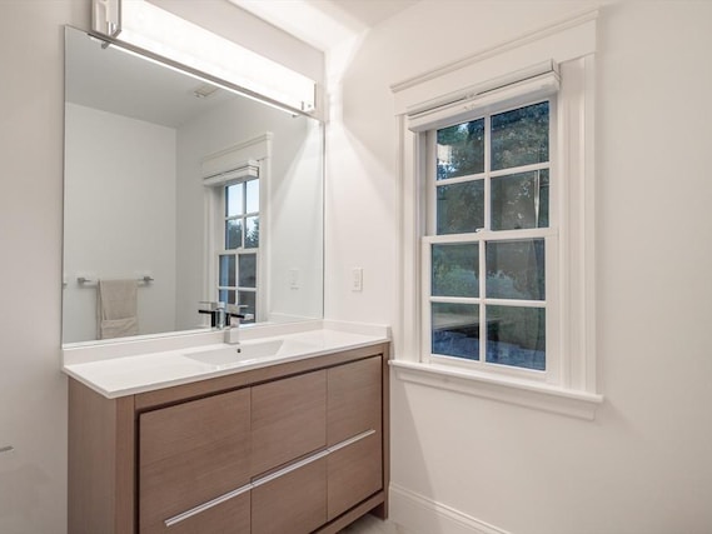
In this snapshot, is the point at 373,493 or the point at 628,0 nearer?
the point at 628,0

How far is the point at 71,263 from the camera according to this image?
1.54 meters

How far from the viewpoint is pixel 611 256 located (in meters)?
1.50

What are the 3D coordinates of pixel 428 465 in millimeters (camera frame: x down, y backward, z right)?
(949, -1973, 344)

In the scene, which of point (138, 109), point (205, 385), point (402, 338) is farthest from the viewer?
point (402, 338)

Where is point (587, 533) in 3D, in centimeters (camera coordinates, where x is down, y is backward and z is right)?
(98, -154, 85)

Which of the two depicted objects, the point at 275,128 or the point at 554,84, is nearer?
the point at 554,84

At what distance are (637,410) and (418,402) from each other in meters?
0.89

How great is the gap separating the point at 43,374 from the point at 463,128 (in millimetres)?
1999

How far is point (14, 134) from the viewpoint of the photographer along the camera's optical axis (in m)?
1.41

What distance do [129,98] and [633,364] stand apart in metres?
2.22

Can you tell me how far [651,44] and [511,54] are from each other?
1.58ft

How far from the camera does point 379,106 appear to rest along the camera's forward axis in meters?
2.21

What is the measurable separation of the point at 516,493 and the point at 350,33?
7.98 feet

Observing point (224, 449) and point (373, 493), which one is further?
point (373, 493)

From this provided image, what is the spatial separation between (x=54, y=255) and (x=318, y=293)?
52.0 inches

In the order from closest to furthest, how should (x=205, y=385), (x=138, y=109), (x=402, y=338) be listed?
(x=205, y=385)
(x=138, y=109)
(x=402, y=338)

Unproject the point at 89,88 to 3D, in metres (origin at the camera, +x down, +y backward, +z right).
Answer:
(-0.70, -1.58, -1.05)

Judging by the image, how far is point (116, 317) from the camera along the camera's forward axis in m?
1.68

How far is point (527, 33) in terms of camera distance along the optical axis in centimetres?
166

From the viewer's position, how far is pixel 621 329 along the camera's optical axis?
1.48 metres

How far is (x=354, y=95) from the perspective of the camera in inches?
91.8

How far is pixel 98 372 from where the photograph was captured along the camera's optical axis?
1.41 metres
